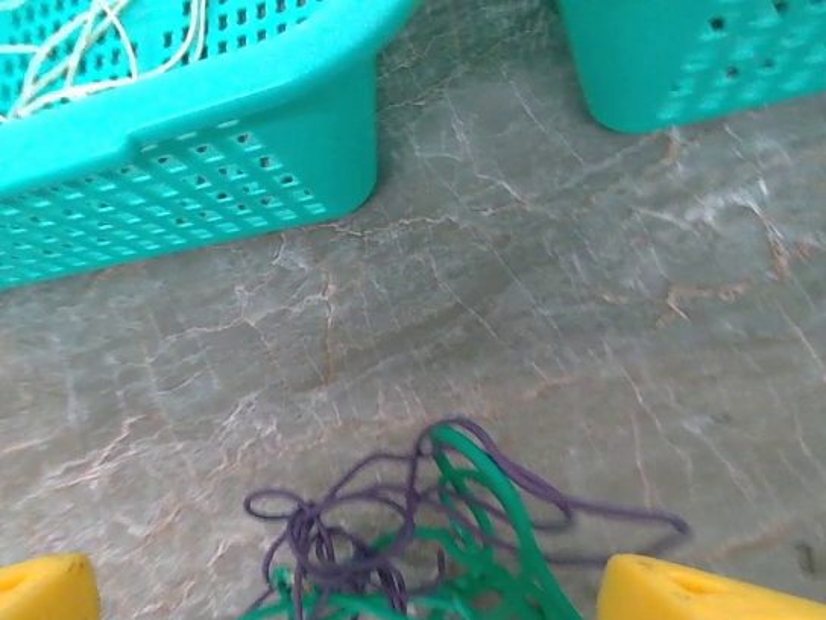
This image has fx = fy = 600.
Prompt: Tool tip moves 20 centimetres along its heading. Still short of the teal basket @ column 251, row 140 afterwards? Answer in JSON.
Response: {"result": false}

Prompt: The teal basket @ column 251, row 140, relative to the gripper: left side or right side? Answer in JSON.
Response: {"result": "left"}

